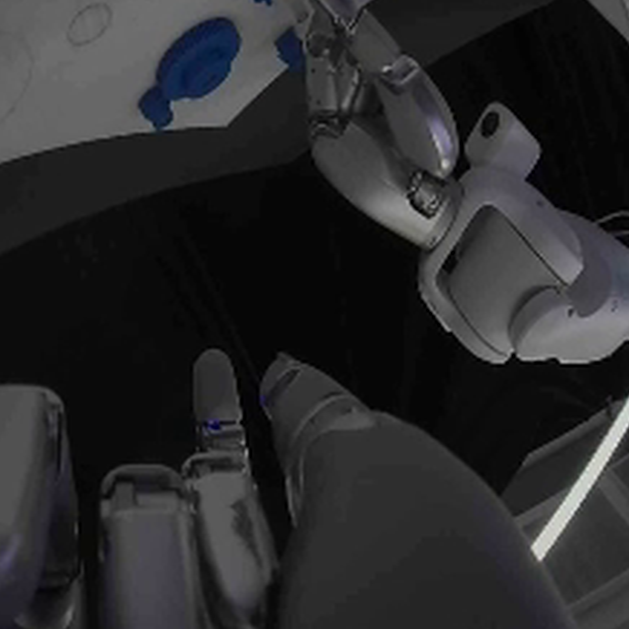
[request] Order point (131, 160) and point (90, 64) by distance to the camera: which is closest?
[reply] point (90, 64)
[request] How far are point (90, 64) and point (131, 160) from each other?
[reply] 0.167 m
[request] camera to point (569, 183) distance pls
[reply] 1.134 m
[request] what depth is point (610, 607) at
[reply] 1.511 m
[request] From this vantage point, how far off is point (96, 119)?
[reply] 0.248 m
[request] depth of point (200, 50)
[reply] 0.245 m
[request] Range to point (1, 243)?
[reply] 0.279 m
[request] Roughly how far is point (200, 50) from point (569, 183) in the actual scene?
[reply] 1.280 m
